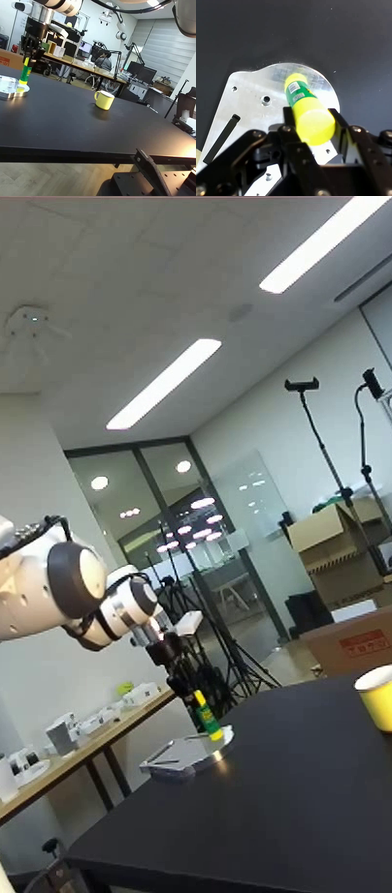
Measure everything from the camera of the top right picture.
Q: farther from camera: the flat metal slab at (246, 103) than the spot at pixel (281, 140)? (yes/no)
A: Yes.
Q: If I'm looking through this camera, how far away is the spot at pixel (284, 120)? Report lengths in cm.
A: Its depth is about 14.7 cm.
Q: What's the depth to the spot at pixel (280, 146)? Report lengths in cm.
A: I'd say 11.6 cm.
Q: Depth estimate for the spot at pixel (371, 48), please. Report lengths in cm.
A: Estimated at 27.8 cm.
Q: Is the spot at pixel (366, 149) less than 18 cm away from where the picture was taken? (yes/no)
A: Yes.
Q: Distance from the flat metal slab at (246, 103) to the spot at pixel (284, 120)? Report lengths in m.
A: 0.147 m or so.
